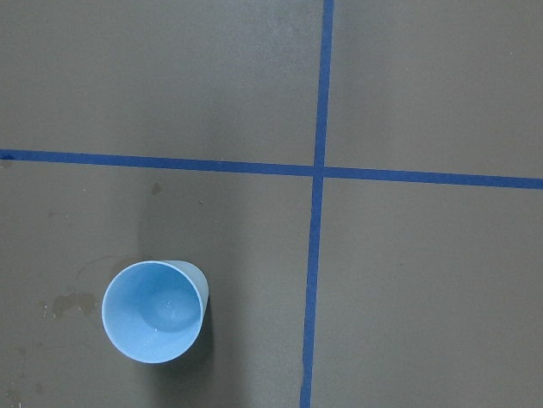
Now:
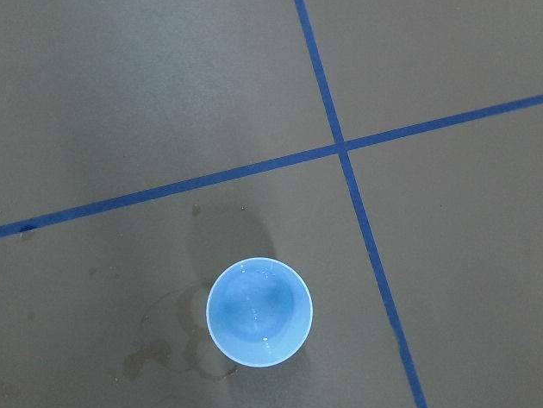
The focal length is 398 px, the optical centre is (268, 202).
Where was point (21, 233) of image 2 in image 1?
[1, 160]
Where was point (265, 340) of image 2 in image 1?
[171, 330]
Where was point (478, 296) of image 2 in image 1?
[404, 366]
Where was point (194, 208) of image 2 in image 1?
[155, 186]
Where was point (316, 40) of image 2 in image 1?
[334, 50]
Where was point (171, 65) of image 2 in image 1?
[178, 39]
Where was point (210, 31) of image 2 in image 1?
[227, 13]
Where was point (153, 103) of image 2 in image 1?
[149, 73]
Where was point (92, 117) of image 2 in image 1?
[90, 72]
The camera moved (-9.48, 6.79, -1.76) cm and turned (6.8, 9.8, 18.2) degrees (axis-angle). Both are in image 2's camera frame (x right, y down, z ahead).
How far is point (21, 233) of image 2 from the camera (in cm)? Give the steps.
In image 1: (1, 160)
Lens distortion: small
Corrected for the turn = (1, 160) rotated by (-6.8, -9.8, -18.2) degrees = (-105, 315)
Shift in x = -105 - 21 = -126 px
Pixels from centre = -105 - 268 = -373 px
Depth = (focal length · move right - pixels from centre · move ahead) / shift = (398 · (-9.48) - (-373) · (-1.76)) / (-126) = (-3773.04 - 656.48) / (-126) = -4429.52 / (-126) = 35.2 cm
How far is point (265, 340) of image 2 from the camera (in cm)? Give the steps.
In image 1: (171, 330)
Lens distortion: small
Corrected for the turn = (171, 330) rotated by (-6.8, -9.8, -18.2) degrees = (148, 430)
Shift in x = 148 - 265 = -117 px
Pixels from centre = 148 - 268 = -120 px
Depth = (focal length · move right - pixels from centre · move ahead) / shift = (398 · (-9.48) - (-120) · (-1.76)) / (-117) = (-3773.04 - 211.2) / (-117) = -3984.24 / (-117) = 34.1 cm
